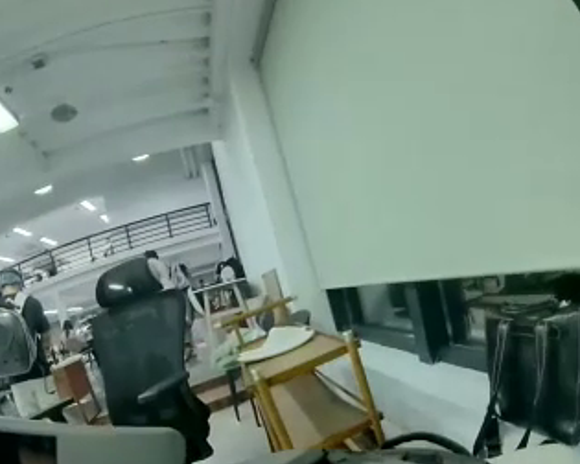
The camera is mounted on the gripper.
Pixel 168,85 lies at roughly 2494 mm from the camera.
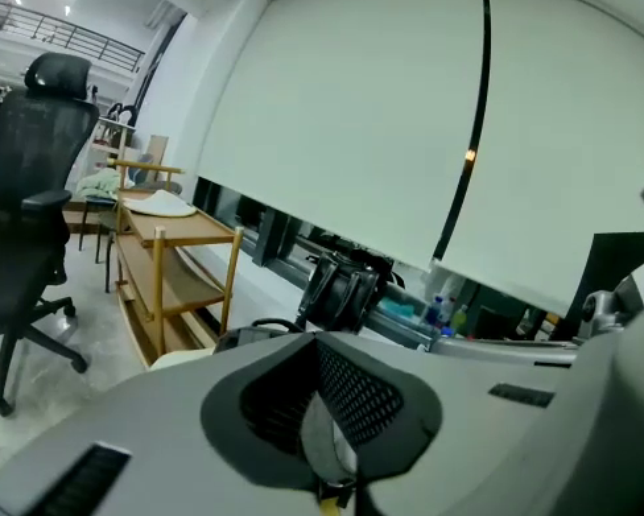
Pixel 415,206 lies at roughly 673 mm from the camera.
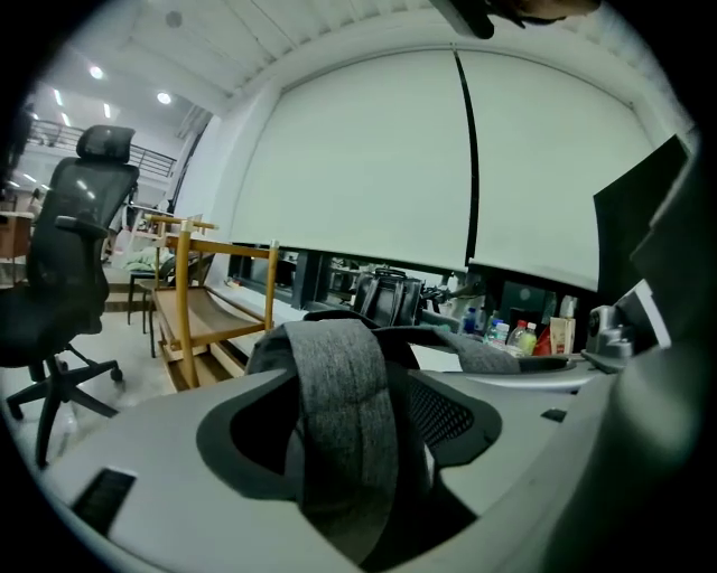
Pixel 213,293 lies at roughly 693 mm from the camera.
